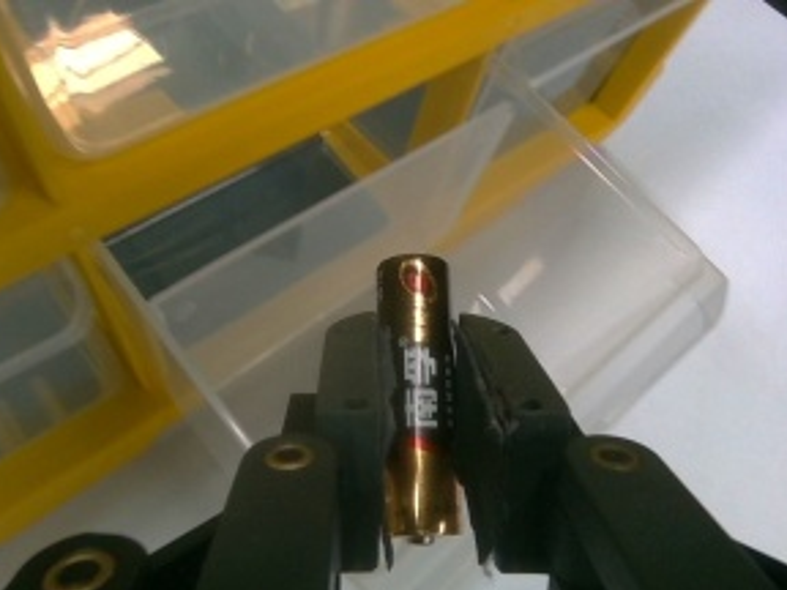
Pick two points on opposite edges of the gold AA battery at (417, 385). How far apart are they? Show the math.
True size: about 4.8 cm
Edge pixels: (412, 255), (423, 541)
Size in pixels = sqrt((423 - 412)^2 + (541 - 255)^2) = 286 px
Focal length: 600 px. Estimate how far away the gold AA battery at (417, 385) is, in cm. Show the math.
Depth = focal length * true size / size in pixels = 600 * 4.8 / 286 = 10.1 cm
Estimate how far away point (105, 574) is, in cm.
5.7
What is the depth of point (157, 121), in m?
0.111
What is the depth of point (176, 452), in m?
0.204
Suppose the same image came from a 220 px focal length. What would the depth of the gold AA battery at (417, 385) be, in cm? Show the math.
Depth = focal length * true size / size in pixels = 220 * 4.8 / 286 = 3.7 cm
